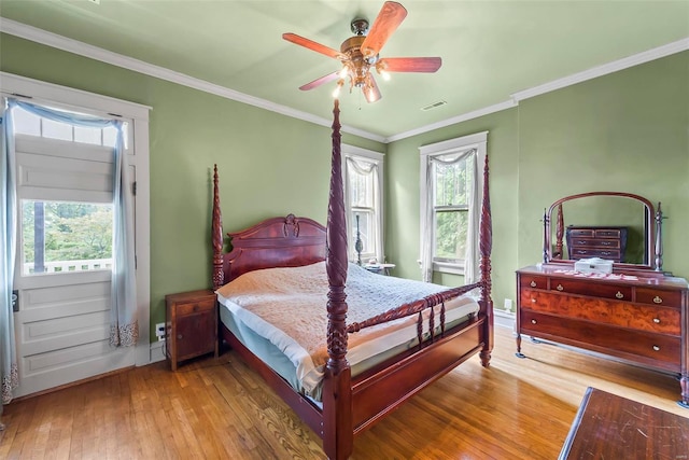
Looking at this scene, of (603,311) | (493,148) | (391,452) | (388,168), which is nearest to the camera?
(391,452)

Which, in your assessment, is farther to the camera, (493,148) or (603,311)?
(493,148)

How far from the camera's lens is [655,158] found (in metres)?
2.61

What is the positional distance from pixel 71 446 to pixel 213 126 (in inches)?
113

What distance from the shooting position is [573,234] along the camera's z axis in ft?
9.86

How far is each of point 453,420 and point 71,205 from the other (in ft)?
11.4

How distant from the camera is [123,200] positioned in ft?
8.46

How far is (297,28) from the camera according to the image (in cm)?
224

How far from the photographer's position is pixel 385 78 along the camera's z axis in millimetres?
2004

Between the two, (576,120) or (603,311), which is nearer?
(603,311)

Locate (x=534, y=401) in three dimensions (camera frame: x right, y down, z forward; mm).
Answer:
(1431, 1289, 2158)

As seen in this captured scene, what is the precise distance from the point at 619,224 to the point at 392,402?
9.27ft

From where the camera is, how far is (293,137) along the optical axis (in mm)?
3875

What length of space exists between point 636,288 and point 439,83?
2.57 meters

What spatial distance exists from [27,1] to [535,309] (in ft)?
15.6

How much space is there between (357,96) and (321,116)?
33.5 inches

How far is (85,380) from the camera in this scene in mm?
2463

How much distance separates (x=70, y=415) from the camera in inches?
80.0

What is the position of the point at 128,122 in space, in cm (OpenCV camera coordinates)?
(-201, -100, 267)

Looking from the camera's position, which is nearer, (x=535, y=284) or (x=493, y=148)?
(x=535, y=284)

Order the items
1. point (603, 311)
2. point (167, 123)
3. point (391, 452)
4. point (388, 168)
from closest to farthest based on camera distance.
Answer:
point (391, 452)
point (603, 311)
point (167, 123)
point (388, 168)

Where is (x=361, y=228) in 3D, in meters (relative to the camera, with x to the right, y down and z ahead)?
(0.28, -0.02, 4.84)

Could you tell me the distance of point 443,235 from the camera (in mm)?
4398
